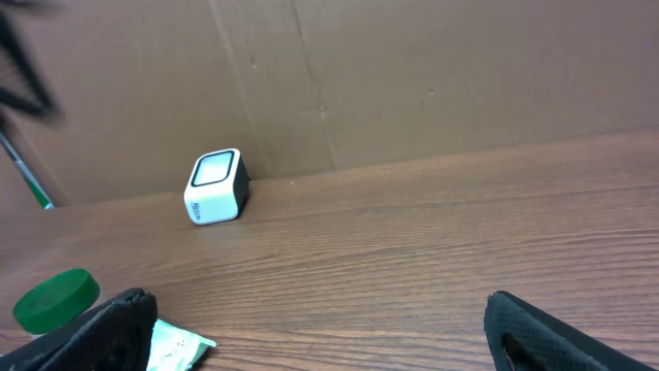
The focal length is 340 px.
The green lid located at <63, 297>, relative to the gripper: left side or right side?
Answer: left
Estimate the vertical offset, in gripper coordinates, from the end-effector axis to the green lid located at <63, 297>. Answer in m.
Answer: 0.161 metres down
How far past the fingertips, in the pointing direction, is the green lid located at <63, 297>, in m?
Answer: 0.172 metres
